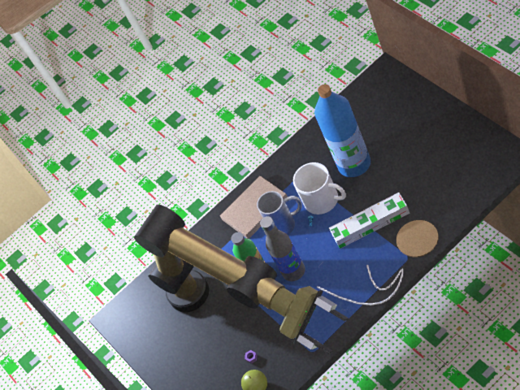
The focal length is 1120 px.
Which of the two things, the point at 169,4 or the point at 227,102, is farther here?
the point at 169,4

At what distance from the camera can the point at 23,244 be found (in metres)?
3.929

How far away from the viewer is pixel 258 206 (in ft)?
9.101

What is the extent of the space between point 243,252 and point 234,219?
0.703 feet

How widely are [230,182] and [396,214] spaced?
1.154 meters

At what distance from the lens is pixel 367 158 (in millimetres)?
2852

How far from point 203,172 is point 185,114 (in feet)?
0.932

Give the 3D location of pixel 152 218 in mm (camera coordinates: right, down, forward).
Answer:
(-239, 53, 2479)

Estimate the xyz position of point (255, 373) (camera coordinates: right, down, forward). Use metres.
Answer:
(-0.010, 0.412, 2.580)

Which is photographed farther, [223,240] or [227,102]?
[227,102]

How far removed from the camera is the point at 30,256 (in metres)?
3.889

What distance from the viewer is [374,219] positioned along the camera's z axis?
273.1 cm

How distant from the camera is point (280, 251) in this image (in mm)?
2637

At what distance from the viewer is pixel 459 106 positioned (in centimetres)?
289.1

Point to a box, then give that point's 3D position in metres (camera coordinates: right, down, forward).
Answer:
[247,208], at (-0.033, 0.035, 2.886)

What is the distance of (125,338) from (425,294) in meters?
0.993

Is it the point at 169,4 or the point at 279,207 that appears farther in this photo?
the point at 169,4

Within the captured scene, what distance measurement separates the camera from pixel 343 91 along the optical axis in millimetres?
3036
